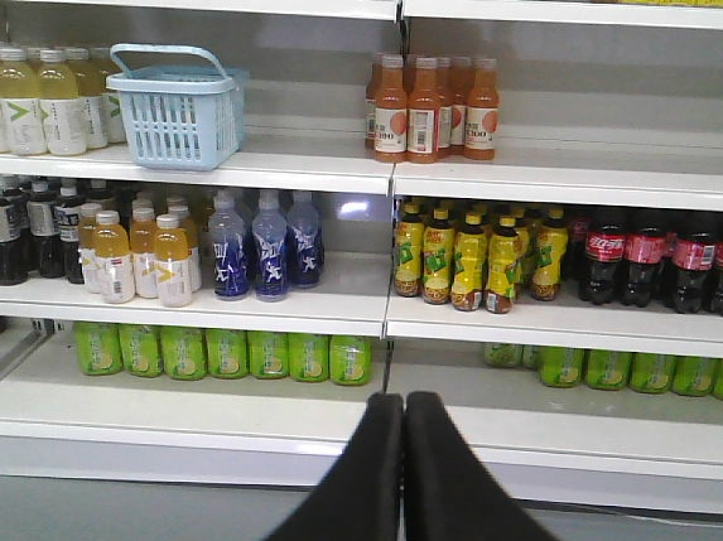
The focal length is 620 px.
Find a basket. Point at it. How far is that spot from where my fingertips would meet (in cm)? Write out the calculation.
Where the fingertips would meet: pixel (400, 439), depth ~ 12.0 cm
Basket: pixel (178, 106), depth ~ 106.4 cm
Ahead = object depth - fingertip depth = 106.4 - 12.0 = 94.4 cm
Right of the fingertips ~ -37.4 cm
Down from the fingertips ~ -33.1 cm
Total distance = sqrt(ahead**2 + right**2 + down**2) = sqrt(94.4**2 + (-37.4)**2 + (-33.1)**2) = 106.8 cm
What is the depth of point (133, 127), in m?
1.083
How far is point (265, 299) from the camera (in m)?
1.324
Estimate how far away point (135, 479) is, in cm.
138.9
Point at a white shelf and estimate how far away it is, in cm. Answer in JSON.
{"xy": [317, 170], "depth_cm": 103.2}
